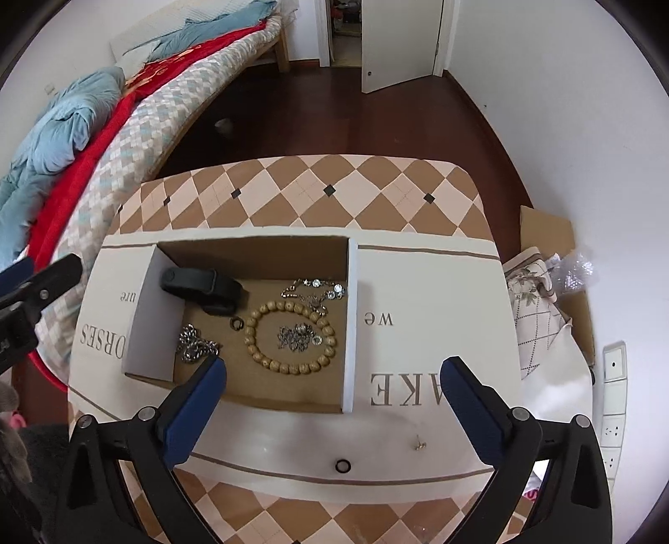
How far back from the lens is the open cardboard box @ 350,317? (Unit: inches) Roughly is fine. about 6 in
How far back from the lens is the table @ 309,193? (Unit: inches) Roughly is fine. about 12 in
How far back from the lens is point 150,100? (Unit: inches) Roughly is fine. about 18 in
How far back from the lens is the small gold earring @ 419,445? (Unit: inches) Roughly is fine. about 7 in
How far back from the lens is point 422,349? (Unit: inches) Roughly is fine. about 9 in
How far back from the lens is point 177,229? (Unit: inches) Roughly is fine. about 11 in
